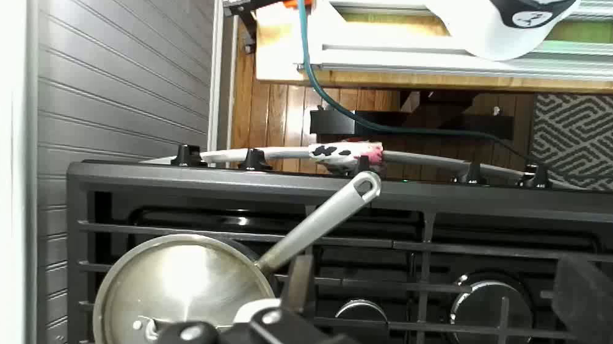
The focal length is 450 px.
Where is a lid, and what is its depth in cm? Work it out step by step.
Pixel: (184, 278)
Endpoints: (95, 341), (239, 250)
Size in the image = sqrt((239 - 95)^2 + (341 - 250)^2) = 170 px
Real size: about 18.1 cm
Distance from the camera = focal length * real size / size in the image = 450 * 18.1 / 170 = 47.9 cm
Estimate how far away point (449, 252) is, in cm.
56.2
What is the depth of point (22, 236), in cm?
58.6
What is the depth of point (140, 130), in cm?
91.2
